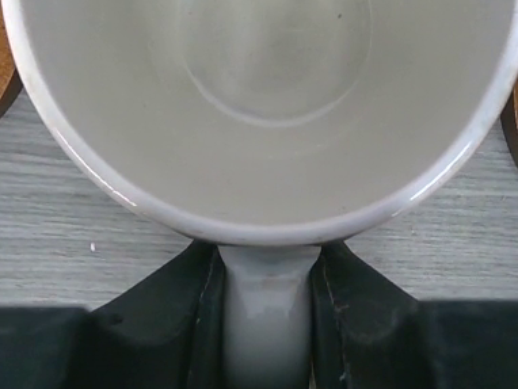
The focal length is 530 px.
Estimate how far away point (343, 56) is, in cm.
14.5
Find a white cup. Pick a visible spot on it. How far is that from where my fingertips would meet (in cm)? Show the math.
Where the fingertips would meet: at (269, 221), depth: about 14.9 cm
White cup: at (271, 22), depth: about 14.6 cm
Ahead = object depth - fingertip depth = 14.6 - 14.9 = -0.3 cm
Right of the fingertips: about 0.1 cm
Down from the fingertips: about -5.5 cm
Straight-line distance = sqrt(ahead^2 + right^2 + down^2) = sqrt((-0.3)^2 + 0.1^2 + (-5.5)^2) = 5.5 cm
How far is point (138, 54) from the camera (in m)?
0.12
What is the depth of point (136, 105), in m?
0.11
